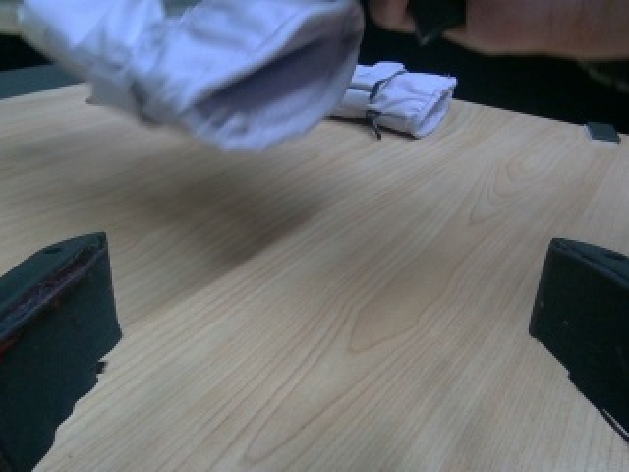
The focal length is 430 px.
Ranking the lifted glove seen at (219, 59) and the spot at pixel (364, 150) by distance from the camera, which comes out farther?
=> spot at pixel (364, 150)
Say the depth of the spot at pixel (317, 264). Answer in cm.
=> 22.0
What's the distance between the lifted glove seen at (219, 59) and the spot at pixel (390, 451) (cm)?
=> 14.6
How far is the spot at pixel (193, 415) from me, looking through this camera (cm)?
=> 14.3
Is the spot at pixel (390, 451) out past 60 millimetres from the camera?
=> yes
